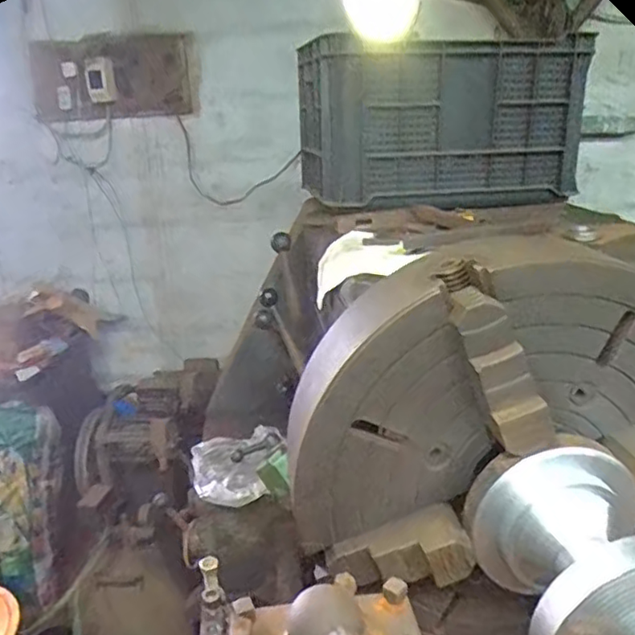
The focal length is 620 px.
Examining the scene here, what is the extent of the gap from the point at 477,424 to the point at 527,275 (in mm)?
159

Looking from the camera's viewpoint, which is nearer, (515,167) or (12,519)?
(515,167)

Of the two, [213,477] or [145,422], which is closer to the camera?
[213,477]

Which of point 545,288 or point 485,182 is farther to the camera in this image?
point 485,182

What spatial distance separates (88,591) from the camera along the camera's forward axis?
4.673ft

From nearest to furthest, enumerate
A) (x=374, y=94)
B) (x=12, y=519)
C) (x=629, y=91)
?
(x=374, y=94) → (x=12, y=519) → (x=629, y=91)

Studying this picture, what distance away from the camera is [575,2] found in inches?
76.74

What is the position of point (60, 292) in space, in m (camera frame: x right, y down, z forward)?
(-0.844, -0.083, 2.029)

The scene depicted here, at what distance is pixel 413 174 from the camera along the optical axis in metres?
1.21

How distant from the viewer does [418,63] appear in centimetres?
114.1

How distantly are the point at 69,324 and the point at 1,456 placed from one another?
41.7 cm

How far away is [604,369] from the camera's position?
63.3 centimetres

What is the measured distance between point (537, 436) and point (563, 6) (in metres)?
1.82

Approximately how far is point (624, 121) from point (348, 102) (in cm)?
130.7

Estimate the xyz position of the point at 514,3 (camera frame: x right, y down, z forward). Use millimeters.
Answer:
(641, -1019, 2004)

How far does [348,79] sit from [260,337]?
0.56m

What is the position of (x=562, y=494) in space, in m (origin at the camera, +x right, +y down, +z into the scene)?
(0.223, 0.162, 0.563)

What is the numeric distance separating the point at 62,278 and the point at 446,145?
1367mm

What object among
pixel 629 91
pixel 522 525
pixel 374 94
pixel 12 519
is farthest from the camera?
pixel 629 91

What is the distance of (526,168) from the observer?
1.22 m

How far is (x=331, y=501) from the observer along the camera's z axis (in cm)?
65.6

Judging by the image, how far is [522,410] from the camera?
22.40 inches

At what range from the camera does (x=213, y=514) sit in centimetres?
109.5
